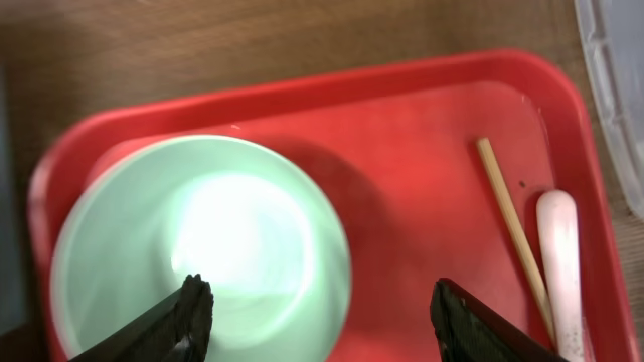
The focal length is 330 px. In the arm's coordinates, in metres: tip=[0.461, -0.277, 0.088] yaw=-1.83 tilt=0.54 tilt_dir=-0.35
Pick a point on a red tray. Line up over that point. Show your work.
Red tray: pixel (403, 151)
Where the gripper would land: (313, 258)
Error right in the picture: about 0.051 m
Error up in the picture: about 0.060 m
Picture right, in the arm's axes = (cos(yaw), sin(yaw)) = (cos(-1.83), sin(-1.83)) = (-0.256, -0.967)
Picture up, in the arm's axes = (-sin(yaw), cos(yaw)) = (0.967, -0.256)
Move = error right * picture right + error up * picture up = 0.051 * (-0.256, -0.967) + 0.060 * (0.967, -0.256) = (0.045, -0.065) m
New position = tip + move = (0.461, -0.277) + (0.045, -0.065) = (0.506, -0.342) m
Length of the move = sqrt(0.045^2 + (-0.065)^2) = 0.079 m
Lined up before moving (within 0.02 m)? 0.079 >= 0.02, so no
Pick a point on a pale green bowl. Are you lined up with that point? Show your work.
Pale green bowl: pixel (202, 252)
Where the gripper would land: (313, 258)
Error right in the picture: about -0.059 m
Error up in the picture: about 0.002 m
Picture right, in the arm's axes = (cos(yaw), sin(yaw)) = (cos(-1.83), sin(-1.83)) = (-0.256, -0.967)
Picture up, in the arm's axes = (-sin(yaw), cos(yaw)) = (0.967, -0.256)
Move = error right * picture right + error up * picture up = -0.059 * (-0.256, -0.967) + 0.002 * (0.967, -0.256) = (0.017, 0.057) m
New position = tip + move = (0.461, -0.277) + (0.017, 0.057) = (0.478, -0.220) m
Length of the move = sqrt(0.017^2 + 0.057^2) = 0.059 m
Lined up (within 0.02 m)? 0.059 >= 0.02, so no
